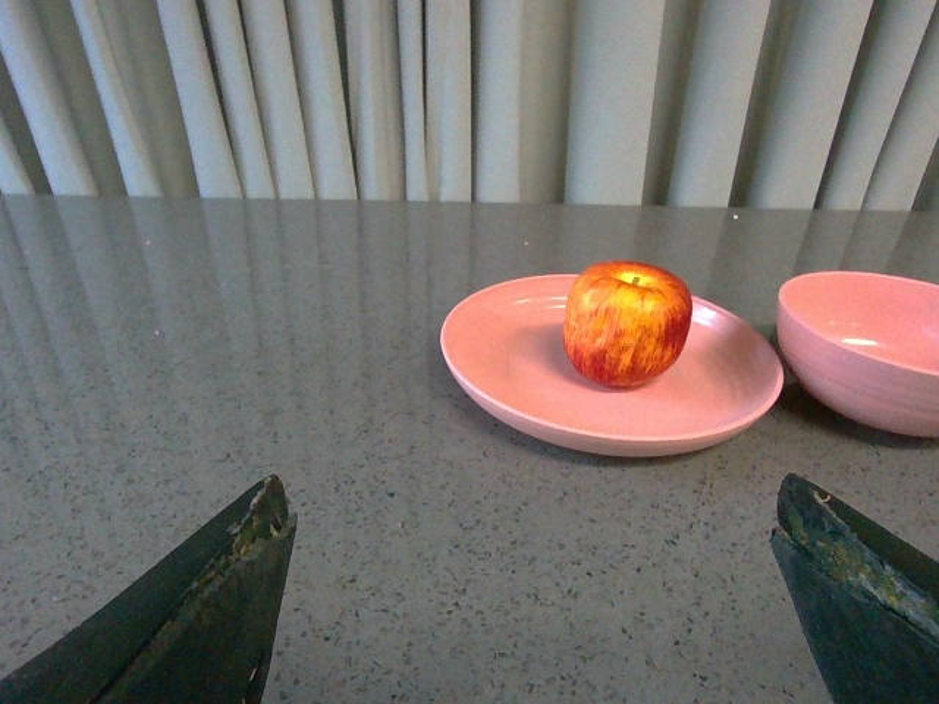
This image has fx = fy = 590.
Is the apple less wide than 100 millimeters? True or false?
True.
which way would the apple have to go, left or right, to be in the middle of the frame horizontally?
left
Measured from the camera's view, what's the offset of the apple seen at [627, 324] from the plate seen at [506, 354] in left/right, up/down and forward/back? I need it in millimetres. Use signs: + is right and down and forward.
[57, -14, -69]
